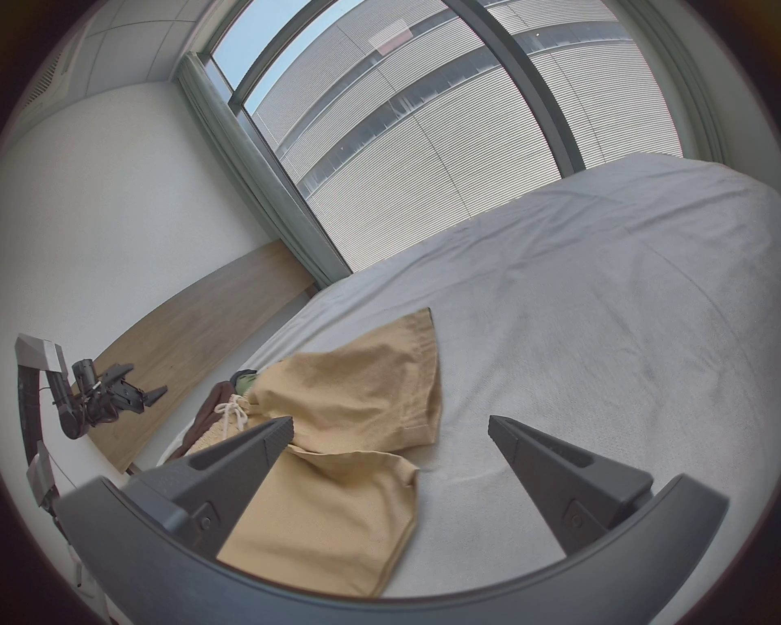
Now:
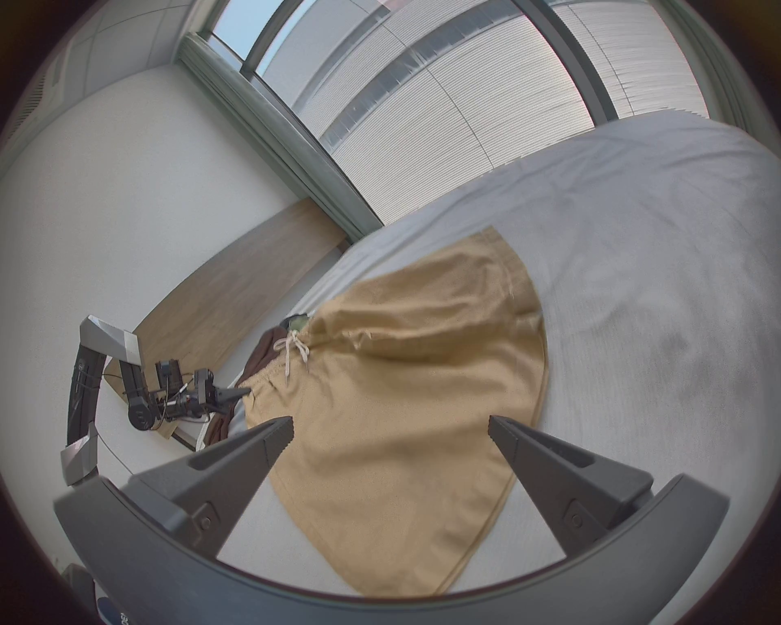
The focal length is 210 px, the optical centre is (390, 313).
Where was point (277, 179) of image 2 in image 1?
[251, 219]
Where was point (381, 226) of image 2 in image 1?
[349, 274]
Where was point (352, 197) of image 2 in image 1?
[322, 244]
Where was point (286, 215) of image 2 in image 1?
[256, 256]
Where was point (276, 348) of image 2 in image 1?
[218, 411]
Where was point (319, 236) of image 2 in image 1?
[287, 280]
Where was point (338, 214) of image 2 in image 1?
[307, 259]
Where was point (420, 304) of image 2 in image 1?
[337, 401]
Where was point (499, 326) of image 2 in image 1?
[385, 459]
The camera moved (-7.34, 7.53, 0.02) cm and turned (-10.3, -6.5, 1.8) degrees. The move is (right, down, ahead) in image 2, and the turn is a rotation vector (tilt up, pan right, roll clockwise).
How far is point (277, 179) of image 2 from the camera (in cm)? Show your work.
Same point in image 1: (251, 219)
Lens distortion: too large to triangulate
Depth by eye ≈ 120.0 cm
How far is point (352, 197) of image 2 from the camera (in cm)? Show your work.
Same point in image 1: (322, 244)
Lens distortion: too large to triangulate
Depth by eye ≈ 119.2 cm
